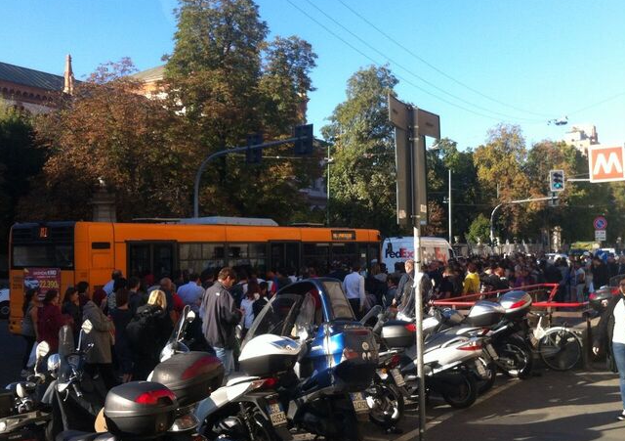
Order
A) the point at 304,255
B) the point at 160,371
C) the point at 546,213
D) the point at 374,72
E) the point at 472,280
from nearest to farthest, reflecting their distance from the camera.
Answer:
1. the point at 160,371
2. the point at 472,280
3. the point at 304,255
4. the point at 374,72
5. the point at 546,213

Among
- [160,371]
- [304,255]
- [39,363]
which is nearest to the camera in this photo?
[160,371]

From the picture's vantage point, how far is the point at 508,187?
52876 millimetres

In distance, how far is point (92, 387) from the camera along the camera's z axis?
566cm

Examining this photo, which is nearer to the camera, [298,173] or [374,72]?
[298,173]

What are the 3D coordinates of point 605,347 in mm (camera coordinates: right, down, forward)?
(3753, 1624, 9060)

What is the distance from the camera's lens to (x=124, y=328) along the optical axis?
31.4 feet

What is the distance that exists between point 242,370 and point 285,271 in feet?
35.6

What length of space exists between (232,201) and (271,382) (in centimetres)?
2669

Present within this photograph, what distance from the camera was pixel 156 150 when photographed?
2906cm

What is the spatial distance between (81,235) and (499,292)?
957 centimetres

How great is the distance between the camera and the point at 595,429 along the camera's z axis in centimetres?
761

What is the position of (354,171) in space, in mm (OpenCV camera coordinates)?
(2710, -3185, 46624)

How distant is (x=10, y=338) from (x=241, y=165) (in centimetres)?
1573

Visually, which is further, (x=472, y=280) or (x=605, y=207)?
(x=605, y=207)

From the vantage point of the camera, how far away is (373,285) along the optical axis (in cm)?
1661

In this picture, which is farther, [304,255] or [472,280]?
[304,255]

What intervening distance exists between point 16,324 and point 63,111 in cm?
1972

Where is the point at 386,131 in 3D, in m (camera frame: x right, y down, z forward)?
(4.78, -5.76, 46.24)

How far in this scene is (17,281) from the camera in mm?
17444

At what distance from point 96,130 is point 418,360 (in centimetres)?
2463

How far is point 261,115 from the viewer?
109 ft

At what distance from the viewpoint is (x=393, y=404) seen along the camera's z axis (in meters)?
7.88
